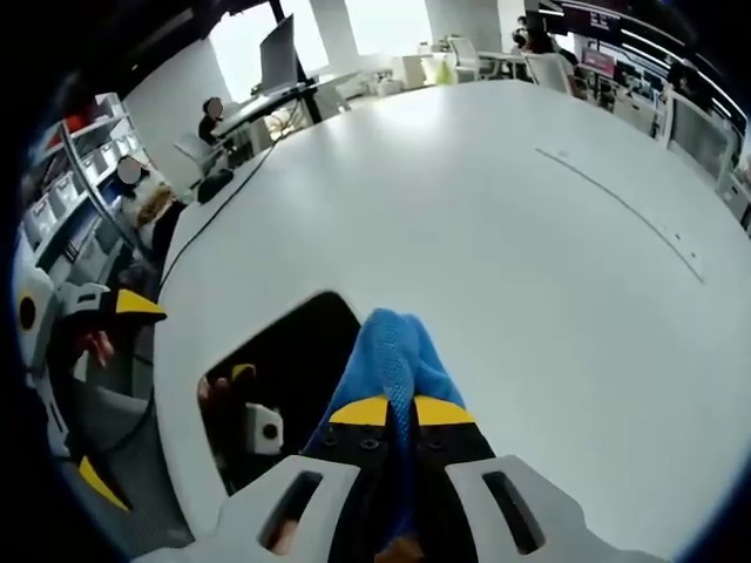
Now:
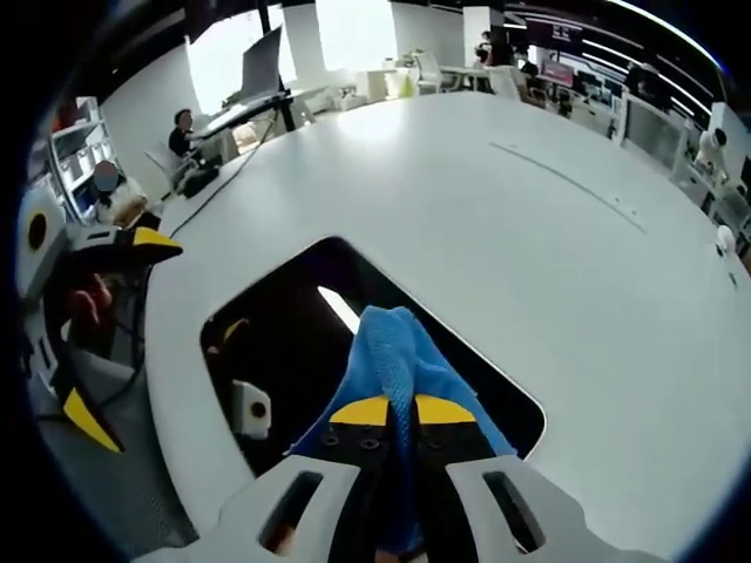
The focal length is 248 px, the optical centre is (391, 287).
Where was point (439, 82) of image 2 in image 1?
[477, 68]
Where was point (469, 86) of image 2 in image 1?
[509, 72]
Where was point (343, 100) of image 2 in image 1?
[379, 85]
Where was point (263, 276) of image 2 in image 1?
[262, 327]
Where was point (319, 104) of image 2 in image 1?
[354, 89]
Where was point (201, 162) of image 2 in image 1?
[233, 148]
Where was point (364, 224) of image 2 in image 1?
[378, 268]
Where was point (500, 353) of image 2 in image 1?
hidden
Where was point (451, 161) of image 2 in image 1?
[492, 173]
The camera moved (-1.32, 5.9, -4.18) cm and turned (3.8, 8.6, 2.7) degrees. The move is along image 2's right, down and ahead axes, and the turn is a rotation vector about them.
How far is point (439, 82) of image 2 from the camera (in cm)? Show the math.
Match in image 1: (477, 68)
Lens distortion: too large to triangulate
Depth ~ 238.0 cm
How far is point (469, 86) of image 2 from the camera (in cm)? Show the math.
Match in image 1: (509, 72)
Lens distortion: too large to triangulate
Depth ~ 257.2 cm
